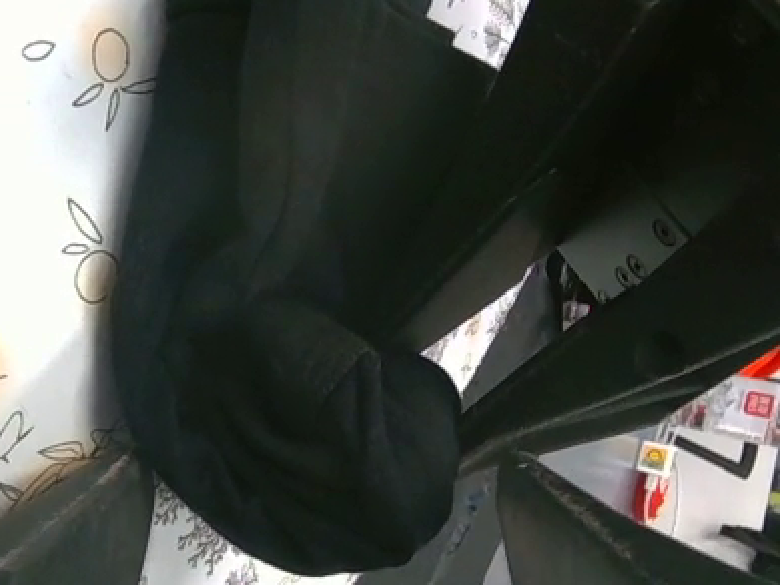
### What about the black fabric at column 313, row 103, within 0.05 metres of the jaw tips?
no

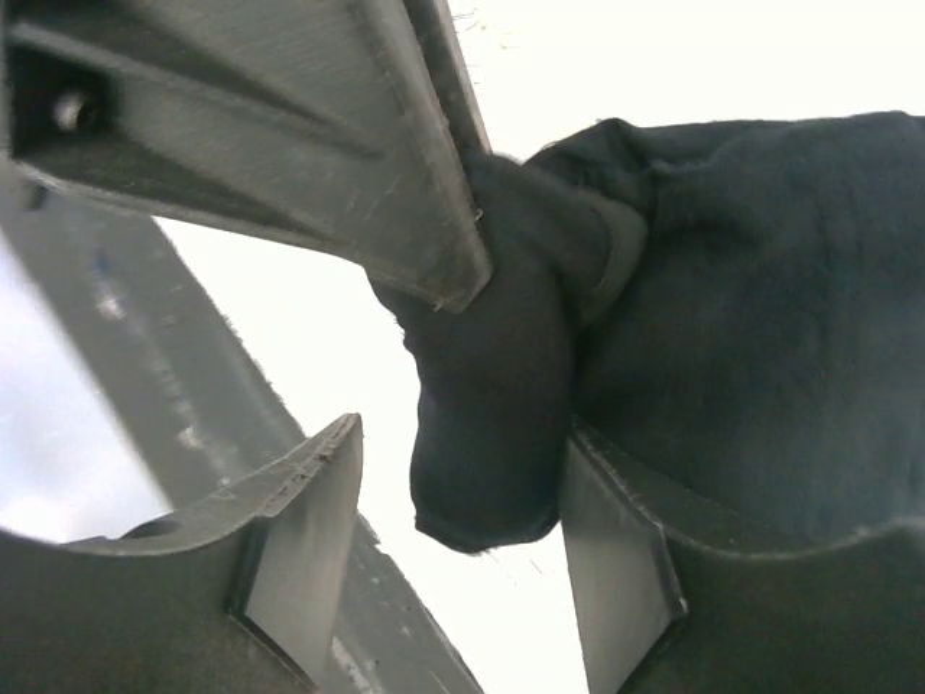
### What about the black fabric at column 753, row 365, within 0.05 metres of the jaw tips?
no

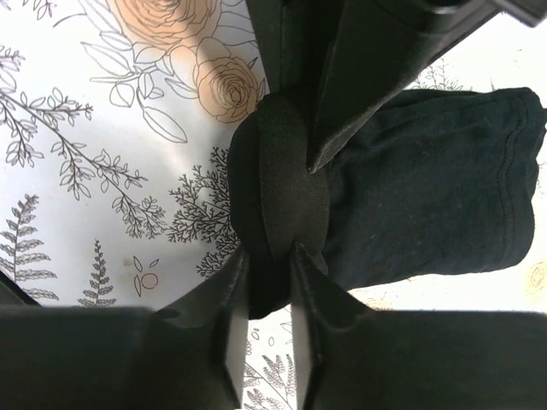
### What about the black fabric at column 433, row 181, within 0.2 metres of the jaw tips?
yes

